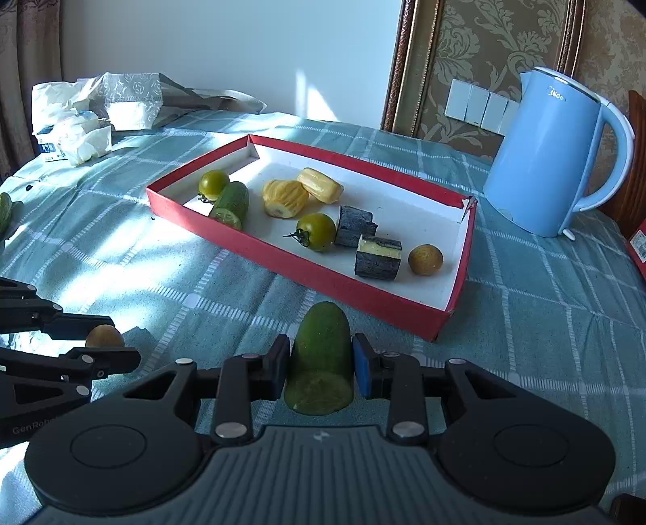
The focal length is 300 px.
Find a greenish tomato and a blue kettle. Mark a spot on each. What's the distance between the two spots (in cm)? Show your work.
Greenish tomato: pixel (315, 232), depth ~ 25.5 cm
Blue kettle: pixel (537, 181), depth ~ 32.5 cm
Difference across the image ~ 31.5 cm
Depth difference = 32.5 - 25.5 = 7.0 cm
Straight-line distance = sqrt(difference across the image**2 + depth difference**2) = sqrt(31.5**2 + 7.0**2) = 32.3 cm
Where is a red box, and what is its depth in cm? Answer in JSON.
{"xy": [414, 210], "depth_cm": 33.7}
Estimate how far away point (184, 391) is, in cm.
7.0
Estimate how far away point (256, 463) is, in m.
0.05
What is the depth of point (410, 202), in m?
0.34
